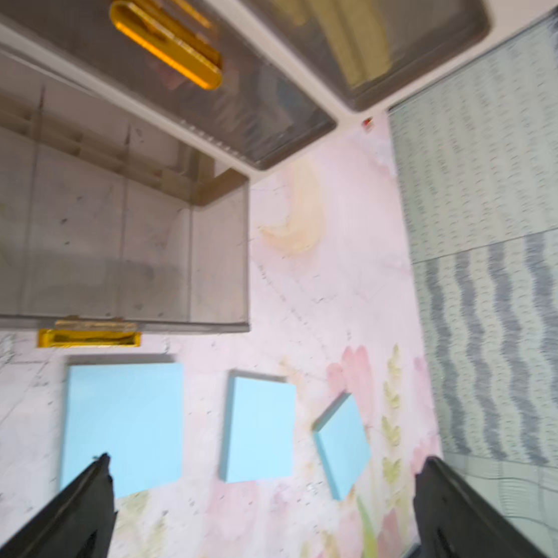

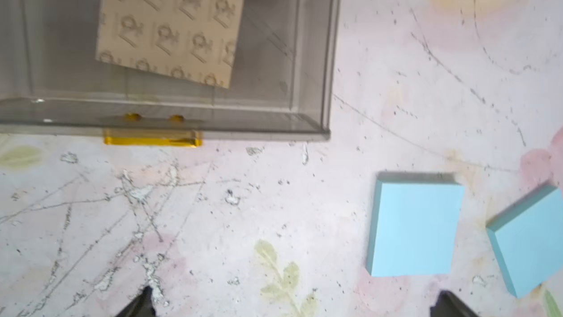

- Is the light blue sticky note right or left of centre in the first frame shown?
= left
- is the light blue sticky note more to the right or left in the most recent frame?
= right
